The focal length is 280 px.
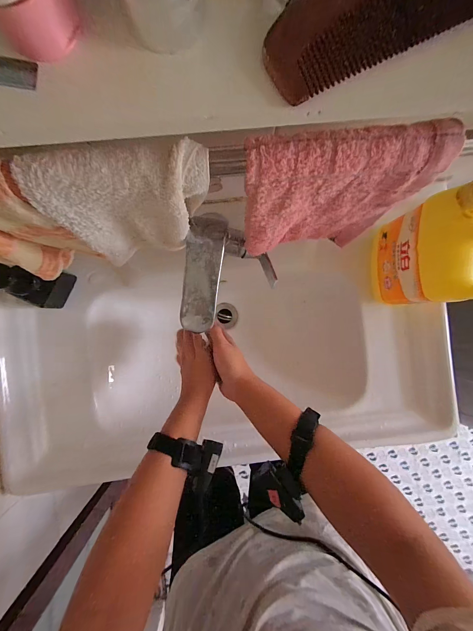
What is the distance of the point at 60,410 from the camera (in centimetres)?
52.0

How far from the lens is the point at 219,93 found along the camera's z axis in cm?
13.8

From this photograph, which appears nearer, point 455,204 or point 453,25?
point 453,25

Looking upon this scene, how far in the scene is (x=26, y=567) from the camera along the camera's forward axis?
0.491 meters

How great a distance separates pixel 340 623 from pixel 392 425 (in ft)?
0.963

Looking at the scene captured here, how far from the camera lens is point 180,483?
362 millimetres

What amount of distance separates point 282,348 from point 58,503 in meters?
0.587

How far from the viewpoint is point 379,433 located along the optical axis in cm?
50.1

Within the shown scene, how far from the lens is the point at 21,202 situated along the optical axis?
0.684 feet

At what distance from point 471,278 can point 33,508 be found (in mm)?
798

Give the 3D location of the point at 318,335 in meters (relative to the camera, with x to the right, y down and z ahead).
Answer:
(0.172, 0.042, 0.572)

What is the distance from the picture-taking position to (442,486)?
3.891 ft

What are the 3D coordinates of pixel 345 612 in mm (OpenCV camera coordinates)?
(138, 376, 346)

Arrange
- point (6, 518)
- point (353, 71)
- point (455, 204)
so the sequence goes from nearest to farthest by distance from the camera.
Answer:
point (353, 71) → point (455, 204) → point (6, 518)

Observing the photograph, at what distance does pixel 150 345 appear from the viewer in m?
0.595

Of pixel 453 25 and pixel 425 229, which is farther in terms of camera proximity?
pixel 425 229

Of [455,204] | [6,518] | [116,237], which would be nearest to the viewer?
[116,237]

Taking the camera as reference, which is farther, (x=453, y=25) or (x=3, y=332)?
(x=3, y=332)

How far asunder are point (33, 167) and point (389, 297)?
19.35 inches

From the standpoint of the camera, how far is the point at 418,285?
0.392m

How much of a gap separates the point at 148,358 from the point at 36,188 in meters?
0.438

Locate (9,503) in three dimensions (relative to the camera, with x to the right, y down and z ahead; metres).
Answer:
(-0.390, 0.323, 0.474)

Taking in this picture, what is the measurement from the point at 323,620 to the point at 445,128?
0.524 metres
